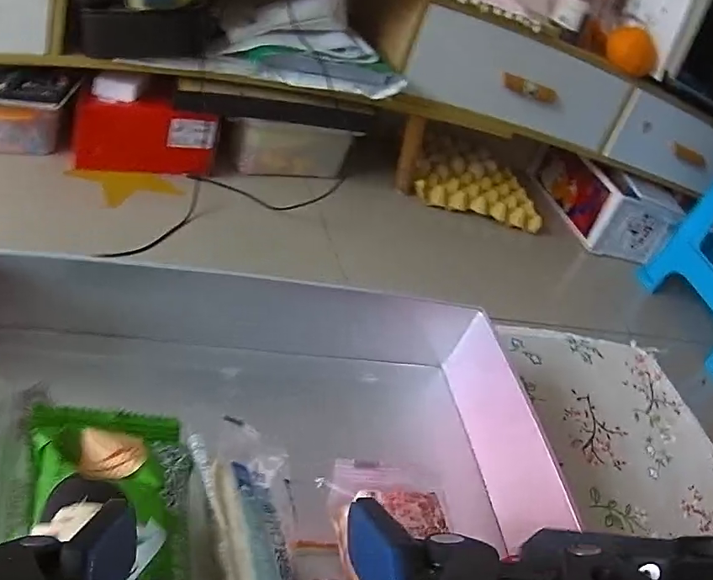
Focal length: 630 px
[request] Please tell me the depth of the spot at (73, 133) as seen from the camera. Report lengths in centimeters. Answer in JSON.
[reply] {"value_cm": 94.2}
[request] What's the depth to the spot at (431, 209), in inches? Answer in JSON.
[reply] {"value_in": 46.5}
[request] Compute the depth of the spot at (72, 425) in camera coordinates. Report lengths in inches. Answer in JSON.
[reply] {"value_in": 7.5}
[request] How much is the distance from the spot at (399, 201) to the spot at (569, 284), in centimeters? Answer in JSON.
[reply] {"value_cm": 36.5}
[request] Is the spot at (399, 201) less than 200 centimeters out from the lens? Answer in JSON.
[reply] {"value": true}
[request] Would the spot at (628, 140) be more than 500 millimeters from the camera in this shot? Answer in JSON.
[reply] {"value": true}
